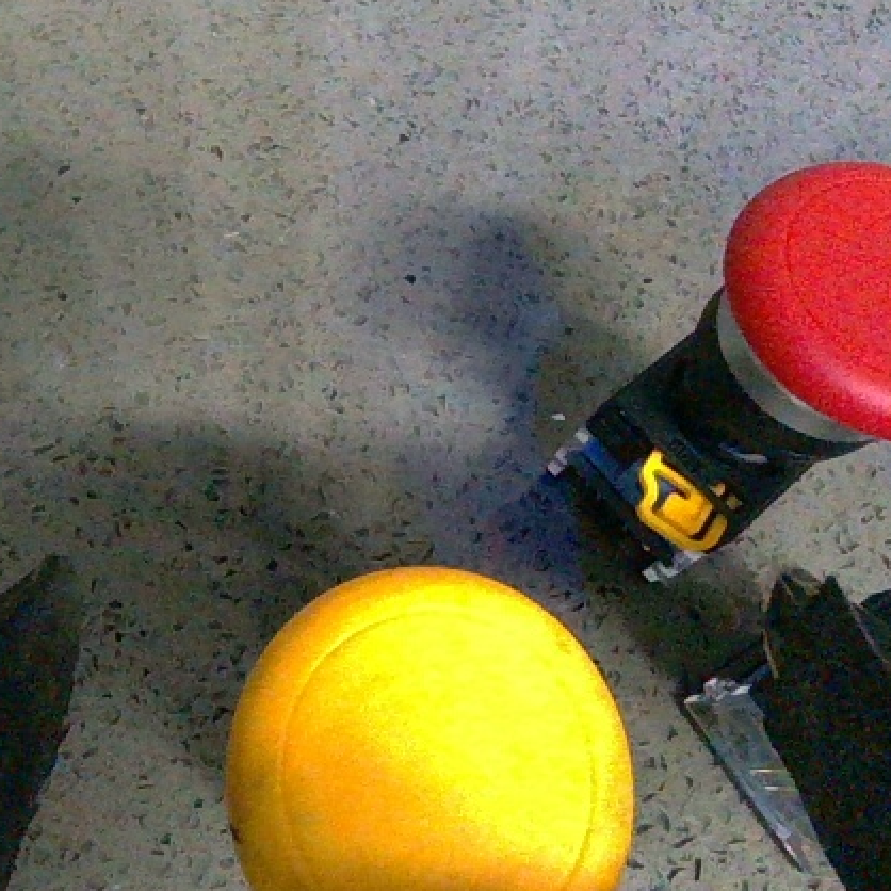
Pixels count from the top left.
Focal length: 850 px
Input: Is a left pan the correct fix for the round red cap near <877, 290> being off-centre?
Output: No.
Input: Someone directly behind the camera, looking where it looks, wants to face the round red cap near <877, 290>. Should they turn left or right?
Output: Right.
